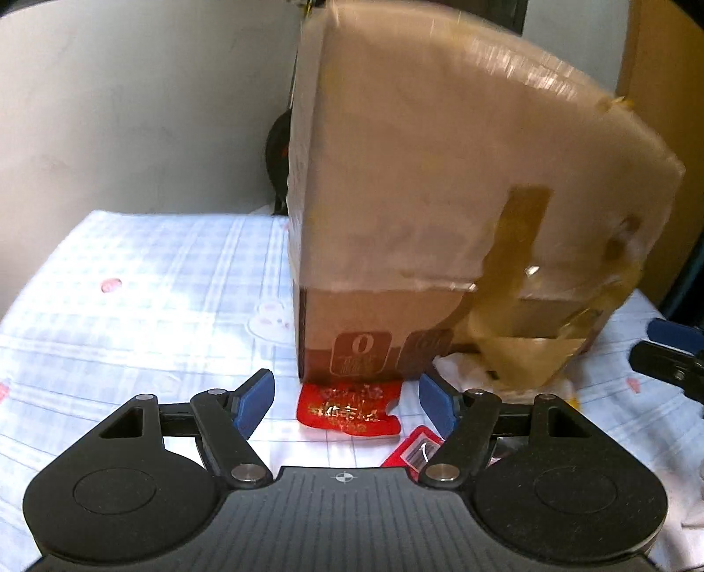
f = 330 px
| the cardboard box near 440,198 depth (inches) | 5 |
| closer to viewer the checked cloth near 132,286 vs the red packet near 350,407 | red packet |
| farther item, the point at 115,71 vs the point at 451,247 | point at 115,71 |
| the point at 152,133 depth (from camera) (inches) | 32 |
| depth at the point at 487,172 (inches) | 5 |
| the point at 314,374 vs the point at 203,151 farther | point at 203,151 |
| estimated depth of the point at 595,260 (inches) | 7 |
